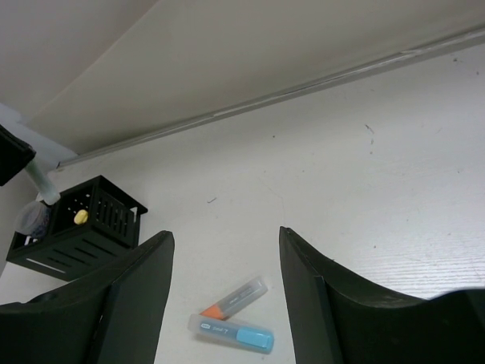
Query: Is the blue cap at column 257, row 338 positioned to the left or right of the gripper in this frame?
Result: right
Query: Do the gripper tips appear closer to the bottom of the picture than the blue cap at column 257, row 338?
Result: no
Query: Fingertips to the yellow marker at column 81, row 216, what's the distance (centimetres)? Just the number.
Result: 40.9
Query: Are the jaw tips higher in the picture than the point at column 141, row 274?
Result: yes
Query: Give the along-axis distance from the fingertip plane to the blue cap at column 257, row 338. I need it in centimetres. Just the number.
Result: 3.5
